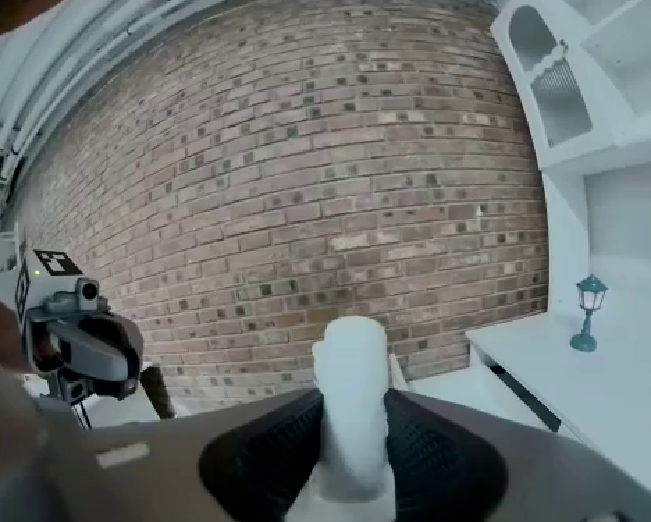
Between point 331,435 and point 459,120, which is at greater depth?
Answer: point 459,120
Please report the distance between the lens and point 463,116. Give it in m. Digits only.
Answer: 0.62
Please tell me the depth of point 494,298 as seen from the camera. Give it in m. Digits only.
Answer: 0.64
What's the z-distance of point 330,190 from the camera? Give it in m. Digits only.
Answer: 0.70
